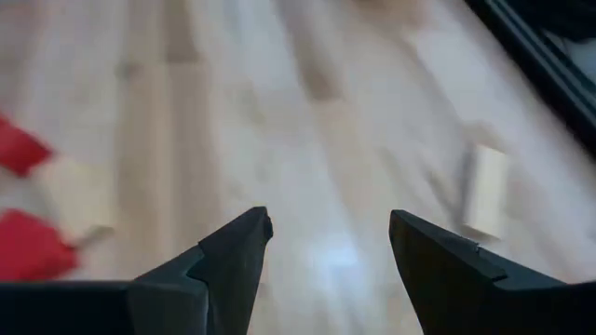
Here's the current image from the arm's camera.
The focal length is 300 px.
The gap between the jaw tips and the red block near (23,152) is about 26.9 centimetres.
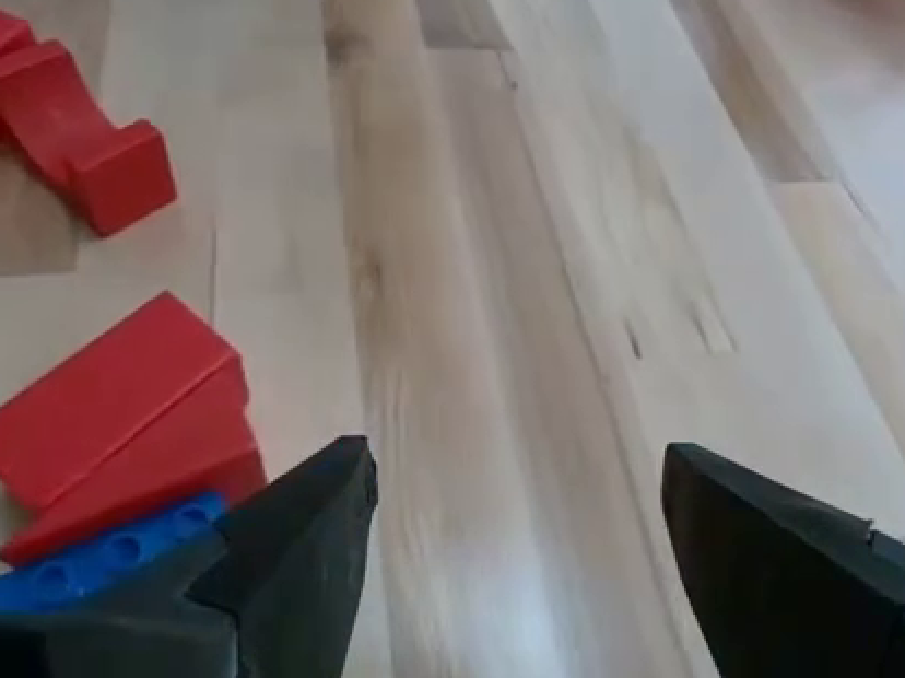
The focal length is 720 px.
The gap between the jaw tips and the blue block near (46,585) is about 12.0 centimetres.
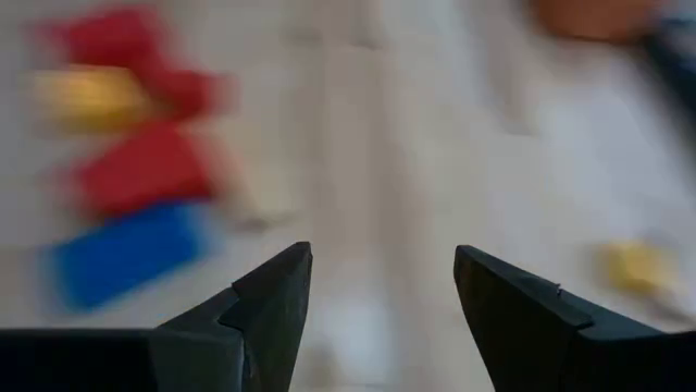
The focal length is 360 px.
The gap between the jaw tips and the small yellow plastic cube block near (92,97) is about 20.3 centimetres.
